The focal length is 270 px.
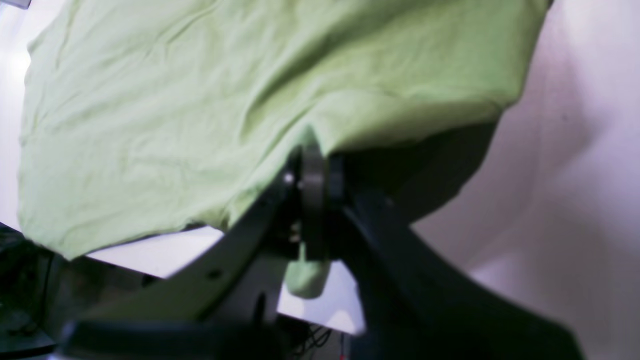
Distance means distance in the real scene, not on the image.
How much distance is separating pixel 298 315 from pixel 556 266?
146mm

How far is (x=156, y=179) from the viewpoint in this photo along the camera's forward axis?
259mm

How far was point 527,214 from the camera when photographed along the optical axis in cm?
13.1

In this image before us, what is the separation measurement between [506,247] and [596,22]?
112 millimetres

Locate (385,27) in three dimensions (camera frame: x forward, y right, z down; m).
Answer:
(0.158, 0.038, -0.088)

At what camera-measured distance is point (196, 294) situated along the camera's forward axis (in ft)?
0.175

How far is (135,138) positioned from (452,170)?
0.959 ft

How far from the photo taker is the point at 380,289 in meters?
0.066

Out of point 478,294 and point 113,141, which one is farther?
point 113,141

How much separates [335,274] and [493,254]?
8.8cm

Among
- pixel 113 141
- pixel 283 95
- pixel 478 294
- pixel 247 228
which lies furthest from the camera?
pixel 113 141

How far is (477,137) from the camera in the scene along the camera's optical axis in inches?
5.56

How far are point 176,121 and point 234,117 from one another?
72 mm

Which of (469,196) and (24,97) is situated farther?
(24,97)

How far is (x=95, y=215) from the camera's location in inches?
11.90

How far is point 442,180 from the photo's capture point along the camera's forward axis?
14.2 centimetres

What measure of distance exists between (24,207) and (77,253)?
0.171 meters

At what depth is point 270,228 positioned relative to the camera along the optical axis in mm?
77

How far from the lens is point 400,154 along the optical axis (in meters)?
0.147

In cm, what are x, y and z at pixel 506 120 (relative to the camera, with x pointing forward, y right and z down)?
(13.7, 9.3, -3.0)

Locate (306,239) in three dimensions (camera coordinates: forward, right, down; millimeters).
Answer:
(97, -5, 21)

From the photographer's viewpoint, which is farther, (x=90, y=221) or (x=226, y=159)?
(x=90, y=221)

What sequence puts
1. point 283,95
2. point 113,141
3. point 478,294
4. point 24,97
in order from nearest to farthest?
point 478,294, point 283,95, point 113,141, point 24,97
